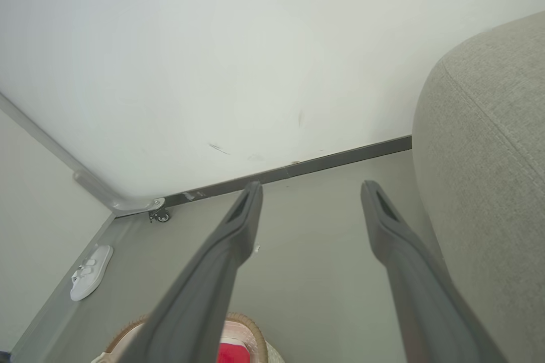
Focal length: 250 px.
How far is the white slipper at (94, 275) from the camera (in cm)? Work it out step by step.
True size ≈ 7.4 cm
Edges: (82, 265), (101, 281)
Apparent size = √((101 − 82)² + (281 − 265)²) = 25 px
Distance from the camera = focal length × true size / apparent size = 250 × 7.4 / 25 = 74.0 cm
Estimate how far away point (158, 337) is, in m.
0.05
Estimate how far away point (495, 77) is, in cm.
22.3
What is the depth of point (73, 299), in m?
0.70
